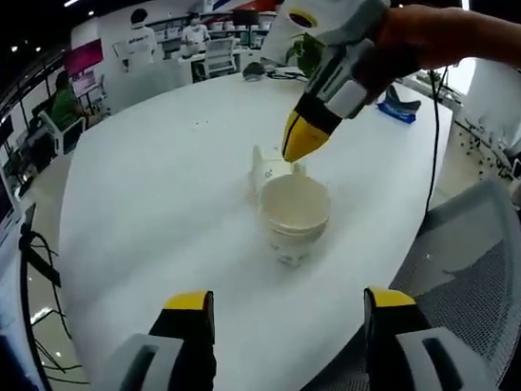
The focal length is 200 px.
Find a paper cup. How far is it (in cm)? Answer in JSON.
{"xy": [294, 201], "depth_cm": 19.9}
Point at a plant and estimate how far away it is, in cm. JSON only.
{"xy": [306, 48], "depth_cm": 65.4}
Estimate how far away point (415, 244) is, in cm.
31.2
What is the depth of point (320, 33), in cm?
13.6
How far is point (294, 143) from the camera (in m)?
0.170
